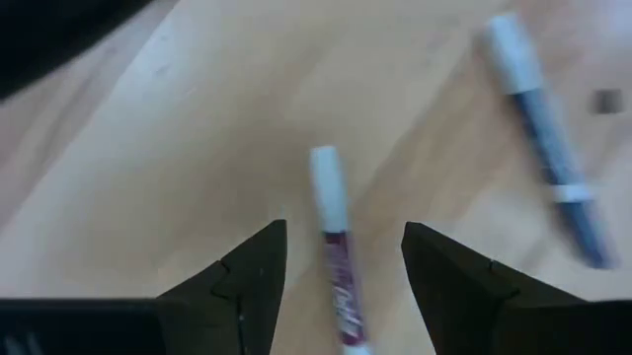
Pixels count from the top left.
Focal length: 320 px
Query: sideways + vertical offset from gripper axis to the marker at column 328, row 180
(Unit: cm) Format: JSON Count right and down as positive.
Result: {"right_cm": -0.6, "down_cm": -1.4}
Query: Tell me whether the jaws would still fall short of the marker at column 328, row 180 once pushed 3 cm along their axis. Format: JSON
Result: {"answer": false}
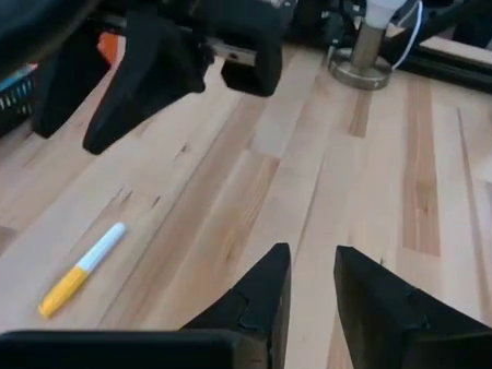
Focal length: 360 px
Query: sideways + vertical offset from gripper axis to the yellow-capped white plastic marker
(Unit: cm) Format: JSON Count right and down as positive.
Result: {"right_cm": -16.6, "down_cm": 9.0}
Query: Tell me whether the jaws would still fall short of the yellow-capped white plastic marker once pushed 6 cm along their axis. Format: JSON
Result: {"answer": true}
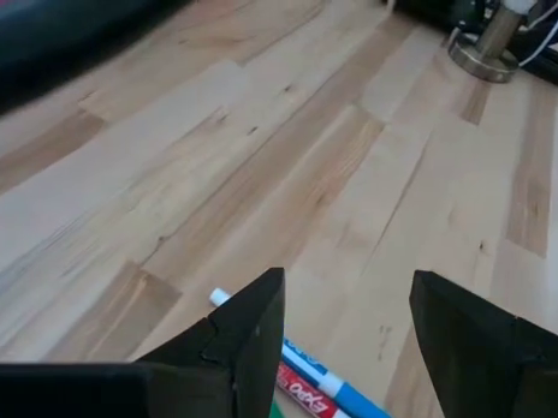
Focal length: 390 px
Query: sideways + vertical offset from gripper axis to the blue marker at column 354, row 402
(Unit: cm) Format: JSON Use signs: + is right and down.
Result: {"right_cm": 1.0, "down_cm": 10.7}
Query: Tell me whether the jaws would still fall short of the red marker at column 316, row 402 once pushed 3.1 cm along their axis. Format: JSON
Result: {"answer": true}
